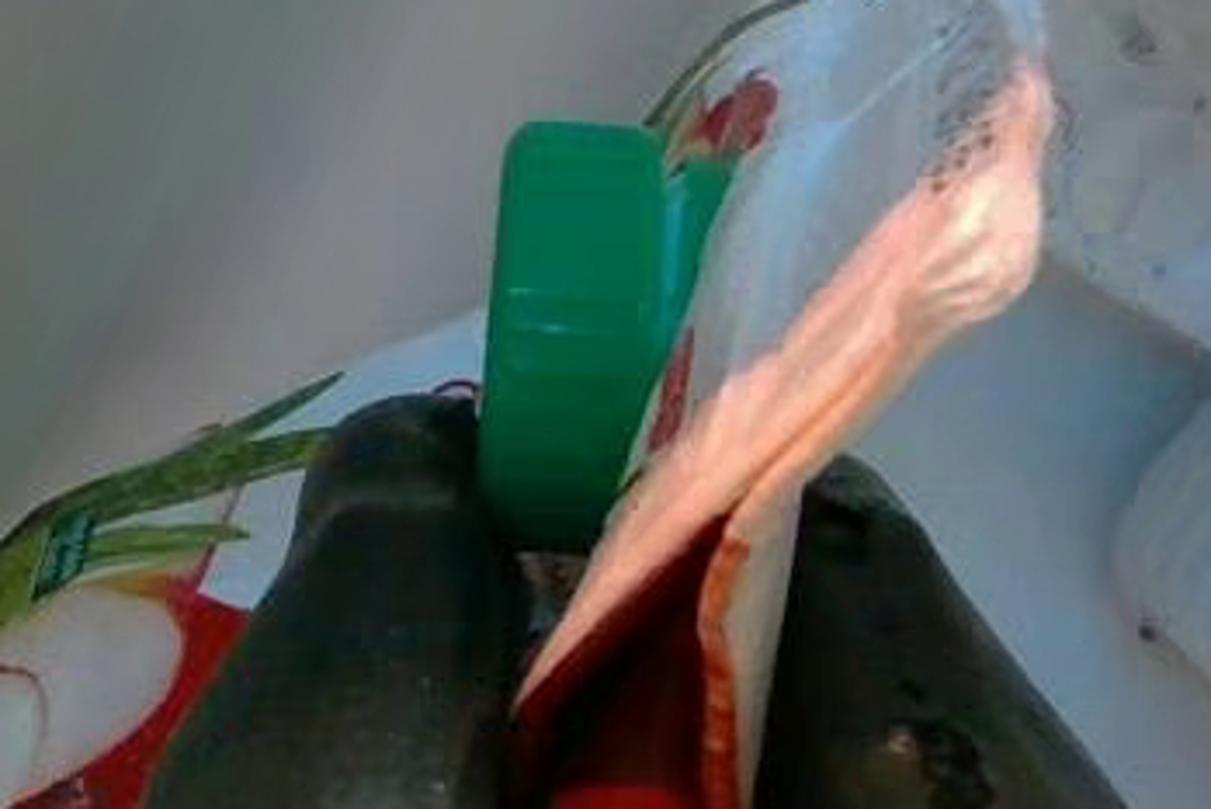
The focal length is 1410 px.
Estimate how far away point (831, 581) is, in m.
0.067
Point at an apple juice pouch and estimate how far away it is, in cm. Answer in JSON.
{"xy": [754, 519], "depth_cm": 6.3}
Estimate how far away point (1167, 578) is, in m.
0.276
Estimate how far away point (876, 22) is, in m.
0.080
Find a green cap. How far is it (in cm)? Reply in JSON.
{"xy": [574, 324], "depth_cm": 7.8}
